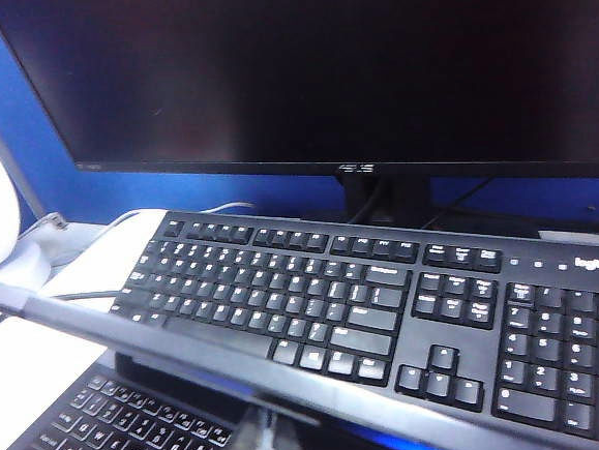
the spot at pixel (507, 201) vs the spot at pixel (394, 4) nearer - The spot at pixel (394, 4)
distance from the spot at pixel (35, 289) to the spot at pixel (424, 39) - 60.1 cm
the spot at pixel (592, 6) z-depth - 23.0 cm
